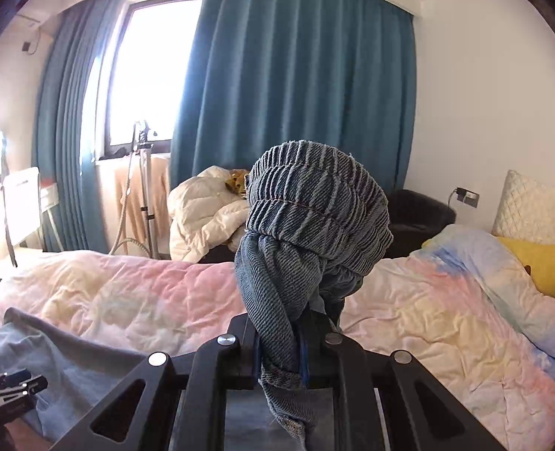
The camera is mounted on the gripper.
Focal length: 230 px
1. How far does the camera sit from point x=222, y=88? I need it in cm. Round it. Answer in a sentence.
From the lens, point x=222, y=88 is about 118 centimetres away.
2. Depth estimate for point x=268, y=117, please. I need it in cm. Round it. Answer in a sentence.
In camera coordinates, point x=268, y=117 has a depth of 131 centimetres.
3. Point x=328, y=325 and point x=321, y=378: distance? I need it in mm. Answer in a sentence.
A string stretched from point x=328, y=325 to point x=321, y=378 would measure 28 millimetres.
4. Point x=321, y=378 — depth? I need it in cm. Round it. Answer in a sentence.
The camera sees point x=321, y=378 at a depth of 6 centimetres.
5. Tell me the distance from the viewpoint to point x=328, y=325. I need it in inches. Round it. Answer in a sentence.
Point x=328, y=325 sits 3 inches from the camera.
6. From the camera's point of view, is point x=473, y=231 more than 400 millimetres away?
yes
